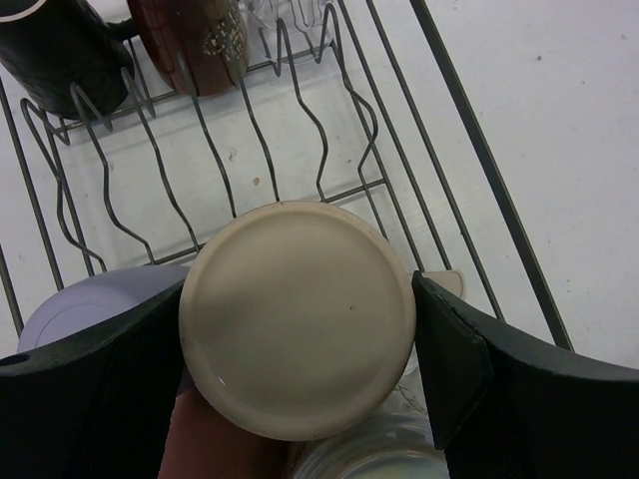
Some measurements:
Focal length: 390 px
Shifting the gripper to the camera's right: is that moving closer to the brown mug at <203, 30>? no
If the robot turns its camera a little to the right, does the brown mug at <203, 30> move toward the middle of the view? no
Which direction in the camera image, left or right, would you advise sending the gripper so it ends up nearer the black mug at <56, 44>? left
